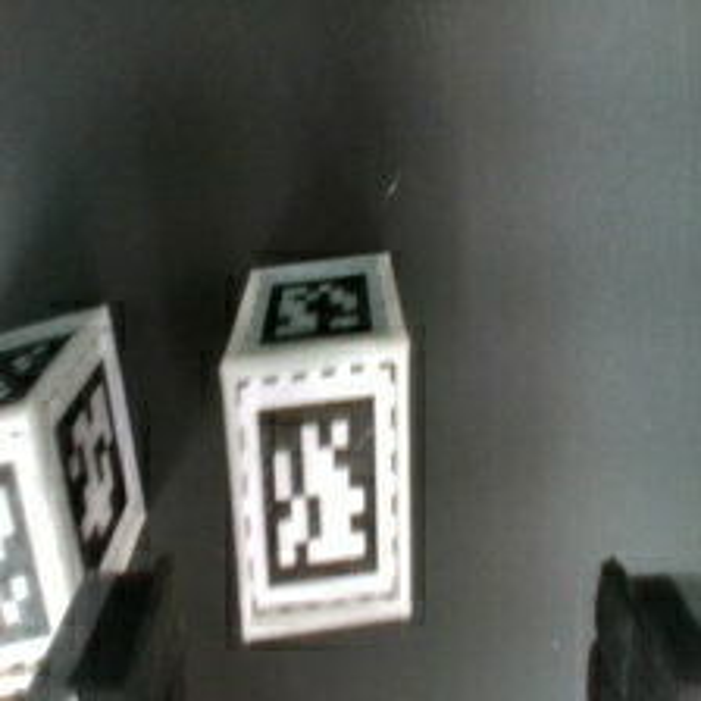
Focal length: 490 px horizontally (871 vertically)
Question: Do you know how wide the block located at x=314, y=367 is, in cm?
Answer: About 3.0 cm across.

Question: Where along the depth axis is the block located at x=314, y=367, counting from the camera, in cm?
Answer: 8.1 cm, roughly.

